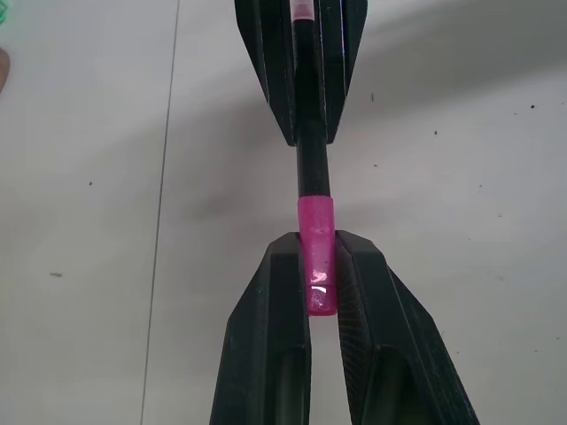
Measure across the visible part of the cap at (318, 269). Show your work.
Real size ≈ 3.3 cm
Opposite edges: (315, 195), (320, 315)
Size in pixels = √((320 - 315)² + (315 - 195)²) = 120 px
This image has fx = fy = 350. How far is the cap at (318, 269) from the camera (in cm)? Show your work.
Depth = focal length · real size / size in pixels = 350 · 3.3 / 120 = 9.6 cm
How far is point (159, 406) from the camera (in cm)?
20.8
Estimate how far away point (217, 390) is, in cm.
5.7
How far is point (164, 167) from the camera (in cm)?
27.5
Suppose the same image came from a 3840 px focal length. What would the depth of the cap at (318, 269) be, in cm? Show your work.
Depth = focal length · real size / size in pixels = 3840 · 3.3 / 120 = 105.6 cm
